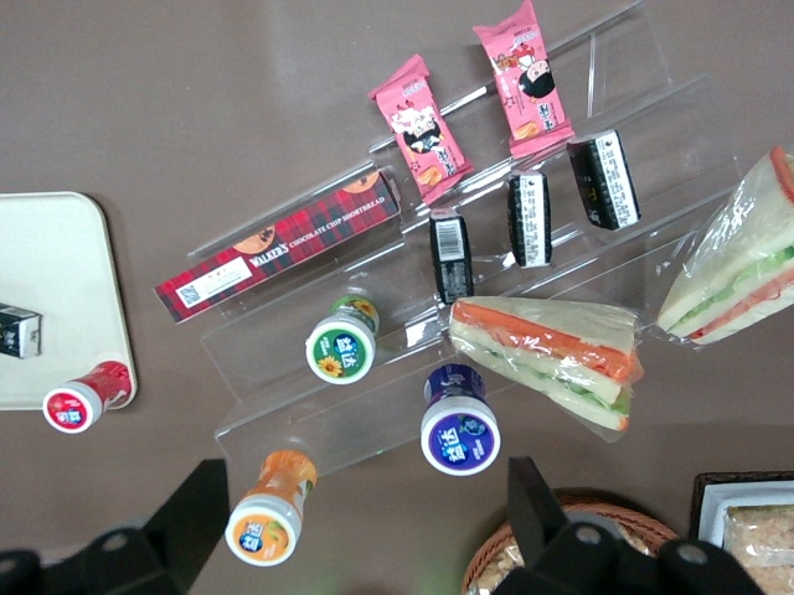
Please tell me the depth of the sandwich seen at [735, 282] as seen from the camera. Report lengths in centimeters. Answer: roughly 31.6cm
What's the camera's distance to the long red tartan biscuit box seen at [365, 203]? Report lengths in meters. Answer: roughly 0.412m
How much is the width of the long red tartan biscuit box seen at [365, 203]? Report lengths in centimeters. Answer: roughly 4.0cm
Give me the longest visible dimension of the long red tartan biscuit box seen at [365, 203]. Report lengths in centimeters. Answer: roughly 23.6cm
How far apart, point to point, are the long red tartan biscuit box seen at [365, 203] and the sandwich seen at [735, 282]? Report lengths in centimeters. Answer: roughly 28.0cm
